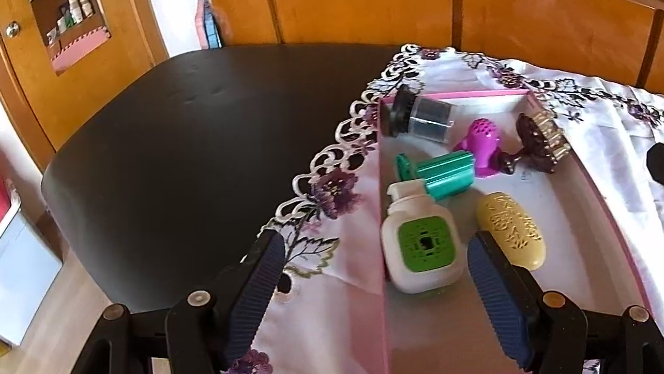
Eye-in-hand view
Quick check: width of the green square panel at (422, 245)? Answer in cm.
Around 3.5 centimeters, I'd say.
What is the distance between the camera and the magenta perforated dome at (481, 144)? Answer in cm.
Around 28.7 centimeters.
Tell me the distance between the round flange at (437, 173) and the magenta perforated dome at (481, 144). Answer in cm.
They're about 6.1 centimeters apart.
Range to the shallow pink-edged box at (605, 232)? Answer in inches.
Roughly 8.2 inches.
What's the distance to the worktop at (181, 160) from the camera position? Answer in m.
0.373 meters.
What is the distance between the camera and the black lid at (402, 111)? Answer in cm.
The black lid at (402, 111) sits about 31.6 centimeters away.
